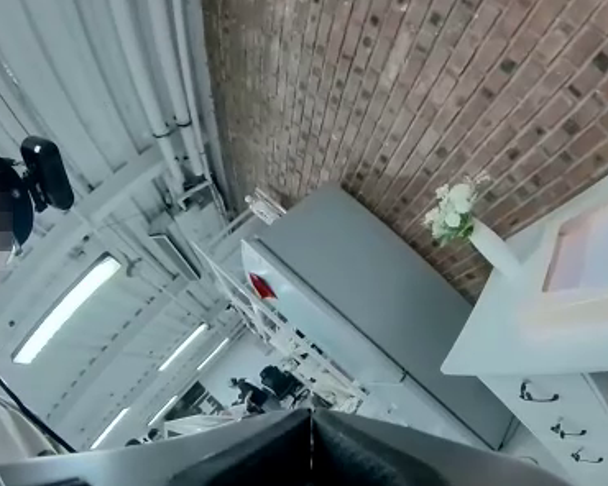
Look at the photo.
closest between point x=357, y=74 and point x=515, y=189 = Point x=515, y=189.
farther from camera (point x=416, y=233 vs point x=526, y=255) = Point x=416, y=233.
estimated depth of point x=211, y=87 = 1533 mm.
point x=214, y=181 camera distance = 2584 mm.
